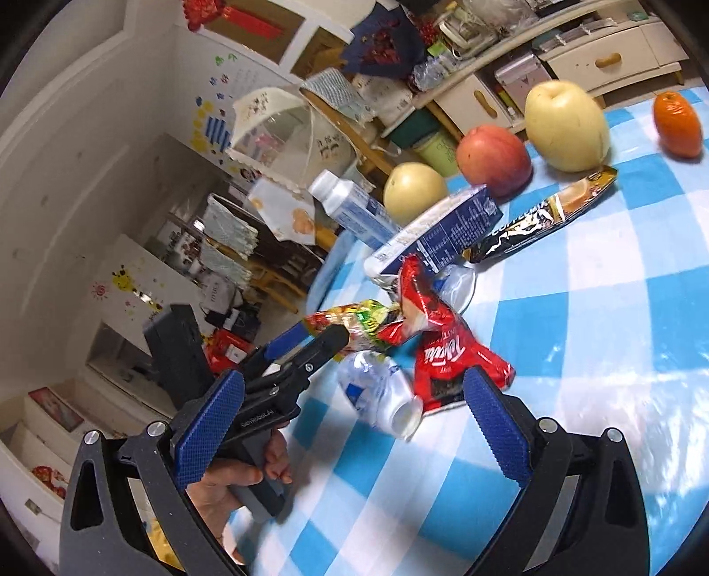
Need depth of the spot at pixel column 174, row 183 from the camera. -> 3358 millimeters
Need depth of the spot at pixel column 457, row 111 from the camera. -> 957 millimeters
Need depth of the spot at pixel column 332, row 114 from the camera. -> 1079 millimeters
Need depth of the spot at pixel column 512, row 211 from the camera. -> 212 millimeters
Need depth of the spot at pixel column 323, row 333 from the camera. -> 186 millimeters
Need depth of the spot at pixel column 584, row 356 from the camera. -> 107 millimeters
